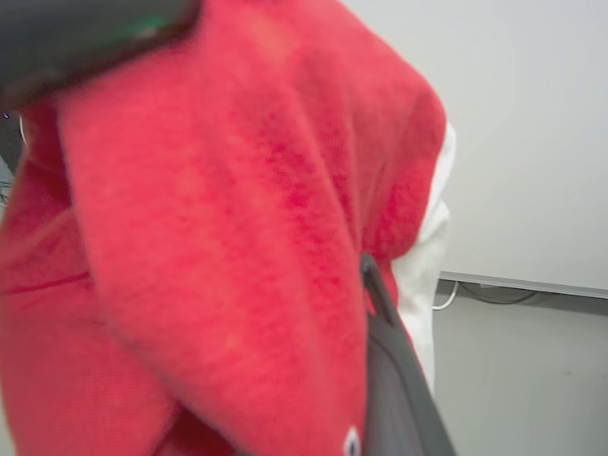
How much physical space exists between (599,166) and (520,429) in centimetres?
40.2

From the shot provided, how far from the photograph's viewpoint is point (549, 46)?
0.473 metres

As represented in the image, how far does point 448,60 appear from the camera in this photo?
0.534 meters

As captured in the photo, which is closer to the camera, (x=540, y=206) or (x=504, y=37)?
(x=504, y=37)

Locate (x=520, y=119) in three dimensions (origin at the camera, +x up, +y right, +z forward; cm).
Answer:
(15.5, 30.6, 53.4)

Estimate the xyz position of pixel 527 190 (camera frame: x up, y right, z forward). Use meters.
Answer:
(0.059, 0.348, 0.584)

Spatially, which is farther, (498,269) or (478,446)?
(498,269)

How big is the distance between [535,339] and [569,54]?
46.9 cm

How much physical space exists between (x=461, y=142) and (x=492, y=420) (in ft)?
1.403

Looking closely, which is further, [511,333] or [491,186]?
[511,333]

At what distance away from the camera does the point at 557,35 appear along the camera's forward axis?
46.2 cm

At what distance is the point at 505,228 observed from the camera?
0.636 m

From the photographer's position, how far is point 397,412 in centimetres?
6.0

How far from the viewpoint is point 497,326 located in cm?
70.2

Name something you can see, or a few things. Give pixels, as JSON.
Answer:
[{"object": "fabric", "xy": [222, 222]}]

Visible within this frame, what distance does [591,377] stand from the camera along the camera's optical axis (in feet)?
1.903

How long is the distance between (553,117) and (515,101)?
0.057 m

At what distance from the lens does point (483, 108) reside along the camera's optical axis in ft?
1.795
